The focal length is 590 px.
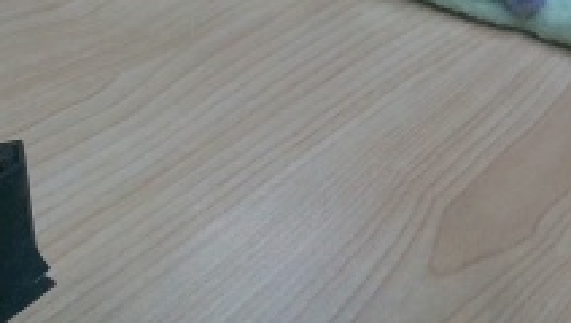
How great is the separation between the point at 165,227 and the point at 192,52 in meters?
0.089

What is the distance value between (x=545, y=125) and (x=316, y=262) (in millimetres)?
101

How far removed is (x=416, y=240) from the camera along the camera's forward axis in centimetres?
16.2

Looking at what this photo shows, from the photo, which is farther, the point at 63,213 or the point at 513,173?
the point at 513,173

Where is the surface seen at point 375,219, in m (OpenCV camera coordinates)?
(0.025, 0.016, 0.168)

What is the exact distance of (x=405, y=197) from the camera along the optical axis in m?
0.174

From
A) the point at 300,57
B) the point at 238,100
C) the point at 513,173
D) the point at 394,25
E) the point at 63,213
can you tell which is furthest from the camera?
the point at 394,25

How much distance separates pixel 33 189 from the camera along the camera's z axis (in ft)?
0.557

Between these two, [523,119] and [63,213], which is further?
[523,119]

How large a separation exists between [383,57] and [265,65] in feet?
0.154

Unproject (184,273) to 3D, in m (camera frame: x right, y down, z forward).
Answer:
(-0.026, 0.029, 0.151)

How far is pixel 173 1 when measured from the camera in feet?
0.841

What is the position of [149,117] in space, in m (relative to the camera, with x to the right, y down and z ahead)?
(-0.046, -0.015, 0.197)

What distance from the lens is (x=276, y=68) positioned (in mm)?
220

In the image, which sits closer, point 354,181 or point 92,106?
point 354,181

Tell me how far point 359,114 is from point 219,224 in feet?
0.222

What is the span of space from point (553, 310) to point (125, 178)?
0.400 ft

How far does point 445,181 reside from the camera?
0.180m

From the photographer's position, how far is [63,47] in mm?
226

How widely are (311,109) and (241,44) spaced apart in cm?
4.8

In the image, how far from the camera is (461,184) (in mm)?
179

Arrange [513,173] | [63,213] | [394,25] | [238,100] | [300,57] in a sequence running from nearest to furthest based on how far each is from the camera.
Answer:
[63,213]
[513,173]
[238,100]
[300,57]
[394,25]

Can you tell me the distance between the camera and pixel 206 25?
242 mm
